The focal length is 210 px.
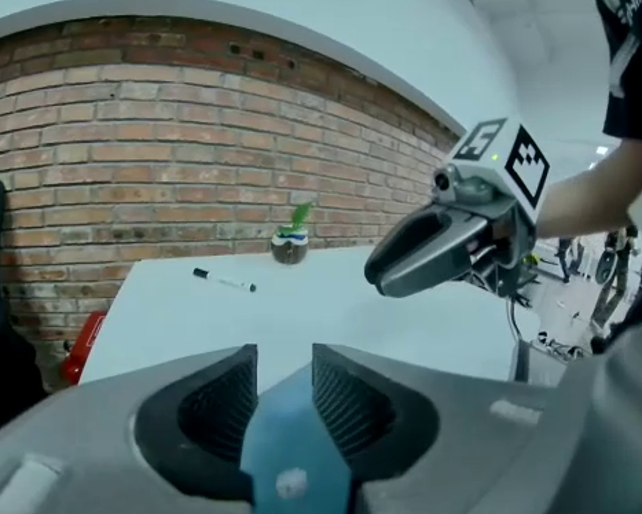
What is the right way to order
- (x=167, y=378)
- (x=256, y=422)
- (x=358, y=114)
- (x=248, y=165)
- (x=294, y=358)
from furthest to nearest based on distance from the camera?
(x=358, y=114)
(x=248, y=165)
(x=294, y=358)
(x=256, y=422)
(x=167, y=378)

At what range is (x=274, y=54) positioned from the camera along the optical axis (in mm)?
492

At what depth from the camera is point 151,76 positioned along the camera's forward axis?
33.5 centimetres

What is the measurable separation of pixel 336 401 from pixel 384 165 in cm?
97.5

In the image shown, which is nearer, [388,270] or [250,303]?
[388,270]

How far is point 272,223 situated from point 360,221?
1.344ft

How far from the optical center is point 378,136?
2.715ft

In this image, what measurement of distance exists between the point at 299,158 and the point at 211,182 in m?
0.306

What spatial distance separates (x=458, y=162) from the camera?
173mm

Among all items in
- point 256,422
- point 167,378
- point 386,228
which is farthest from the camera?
point 386,228

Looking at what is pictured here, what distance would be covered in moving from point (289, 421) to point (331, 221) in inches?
28.73

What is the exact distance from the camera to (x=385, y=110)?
2.638 ft

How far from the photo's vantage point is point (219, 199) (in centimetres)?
56.6

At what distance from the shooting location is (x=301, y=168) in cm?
68.3

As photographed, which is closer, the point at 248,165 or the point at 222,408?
the point at 222,408

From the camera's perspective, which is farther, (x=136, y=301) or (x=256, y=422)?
(x=136, y=301)

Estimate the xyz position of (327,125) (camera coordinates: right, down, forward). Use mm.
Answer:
(36, -480, 683)

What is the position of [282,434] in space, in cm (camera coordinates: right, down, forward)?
(-2.7, 14.8, 14.2)

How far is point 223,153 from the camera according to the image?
52.7 centimetres

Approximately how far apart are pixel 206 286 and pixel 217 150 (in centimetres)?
41.6

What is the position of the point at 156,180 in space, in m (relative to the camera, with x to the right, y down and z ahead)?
(-0.455, -0.211, 0.447)

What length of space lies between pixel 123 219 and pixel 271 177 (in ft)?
1.559

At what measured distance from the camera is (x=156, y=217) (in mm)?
477
